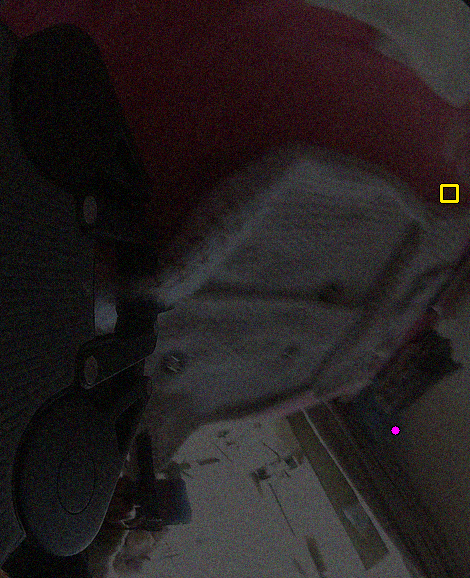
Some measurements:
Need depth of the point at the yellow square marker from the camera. 26.6 cm
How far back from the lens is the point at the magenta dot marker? 128.9 cm
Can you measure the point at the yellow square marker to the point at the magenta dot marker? 160.9 cm
